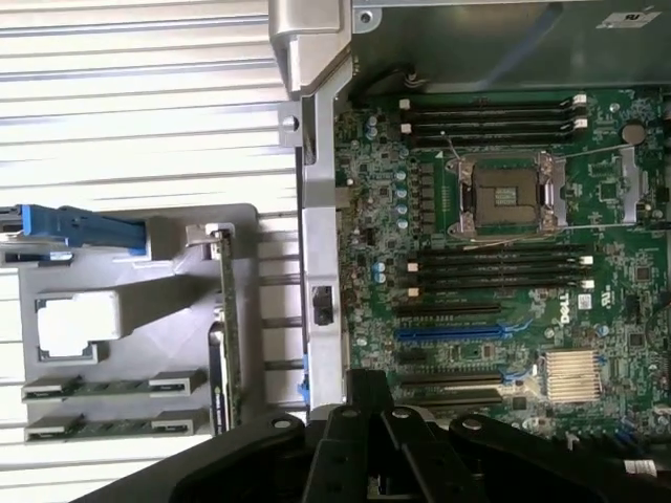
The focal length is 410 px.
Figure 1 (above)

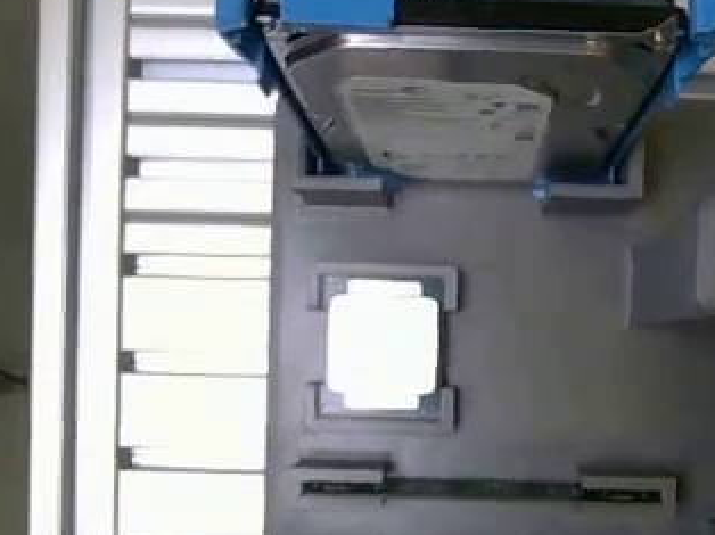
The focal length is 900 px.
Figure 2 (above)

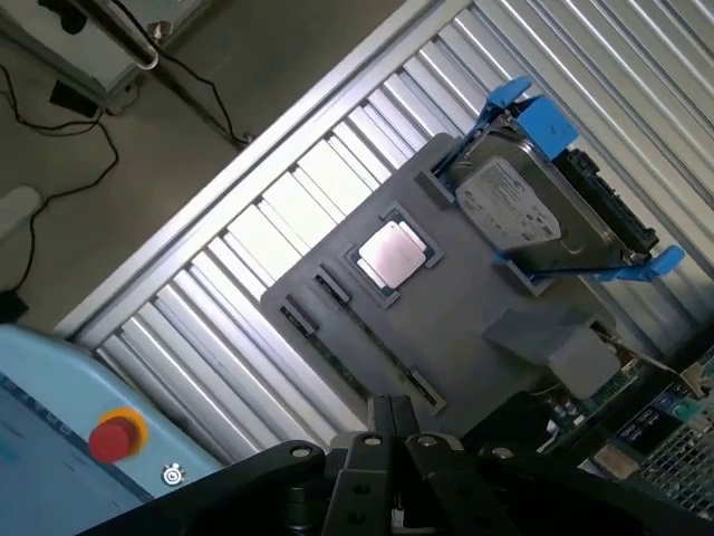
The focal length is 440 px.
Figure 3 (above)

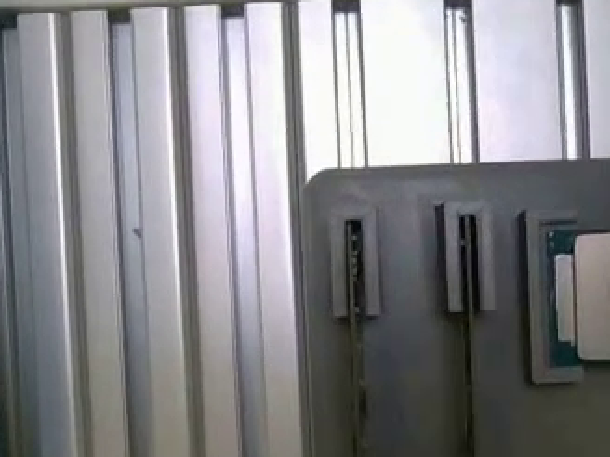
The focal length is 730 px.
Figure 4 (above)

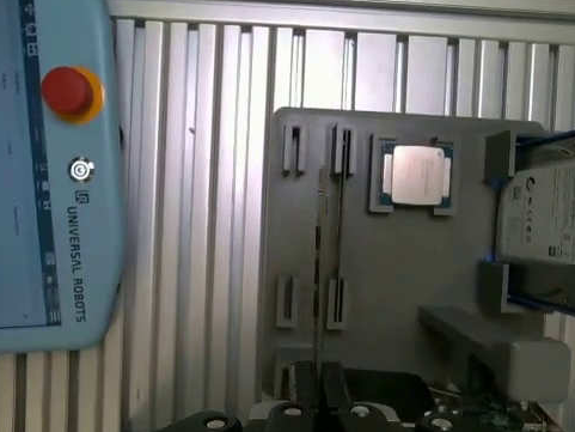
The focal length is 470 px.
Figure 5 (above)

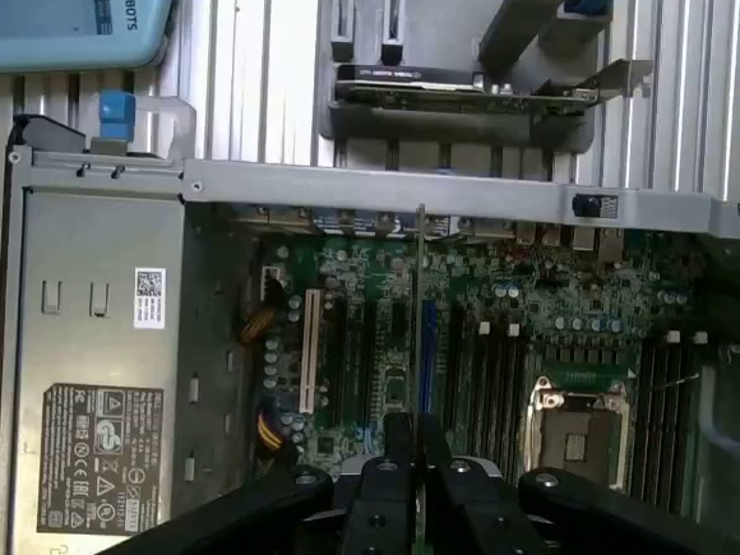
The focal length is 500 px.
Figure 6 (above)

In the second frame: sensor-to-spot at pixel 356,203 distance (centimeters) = 35.8
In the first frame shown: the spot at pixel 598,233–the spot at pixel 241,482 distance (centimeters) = 37.3
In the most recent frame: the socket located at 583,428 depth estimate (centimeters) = 36.5
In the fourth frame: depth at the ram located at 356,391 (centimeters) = 24.5
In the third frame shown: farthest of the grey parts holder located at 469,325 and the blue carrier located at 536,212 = grey parts holder
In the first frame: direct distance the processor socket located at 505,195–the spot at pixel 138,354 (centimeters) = 35.5
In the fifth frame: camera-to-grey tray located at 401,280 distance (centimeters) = 35.4
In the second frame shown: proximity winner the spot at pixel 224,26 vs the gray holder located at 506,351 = spot at pixel 224,26
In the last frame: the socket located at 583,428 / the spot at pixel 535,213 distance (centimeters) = 22.4
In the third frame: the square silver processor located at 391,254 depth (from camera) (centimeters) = 34.2
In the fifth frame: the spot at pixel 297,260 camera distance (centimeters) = 35.1
